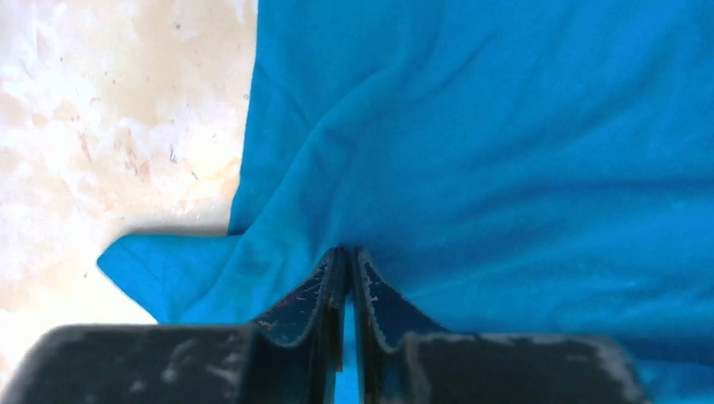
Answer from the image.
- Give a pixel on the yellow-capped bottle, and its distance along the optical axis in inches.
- Yellow-capped bottle not found.
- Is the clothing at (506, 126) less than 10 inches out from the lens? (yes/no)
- Yes.
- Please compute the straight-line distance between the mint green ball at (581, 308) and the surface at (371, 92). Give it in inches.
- Not in the image.
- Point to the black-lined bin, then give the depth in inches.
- No black-lined bin in this image.
